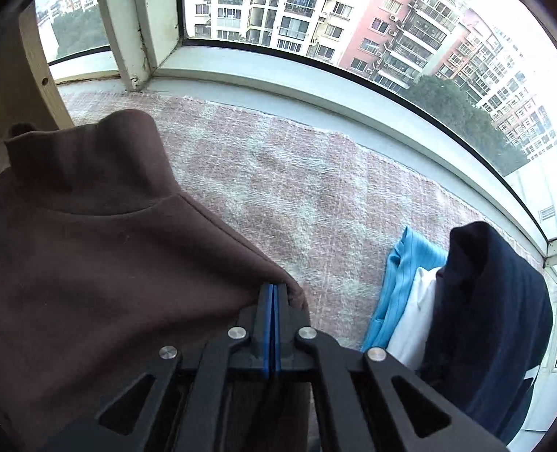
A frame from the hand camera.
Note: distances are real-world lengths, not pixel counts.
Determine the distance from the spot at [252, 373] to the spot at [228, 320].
0.066 m.

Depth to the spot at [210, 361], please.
0.062 m.

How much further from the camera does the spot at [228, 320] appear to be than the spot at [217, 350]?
0.058 m.

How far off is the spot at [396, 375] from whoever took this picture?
0.053 m.

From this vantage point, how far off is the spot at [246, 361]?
0.068 m.

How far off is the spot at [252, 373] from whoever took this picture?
0.065 m.

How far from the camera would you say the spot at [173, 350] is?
0.066 m.

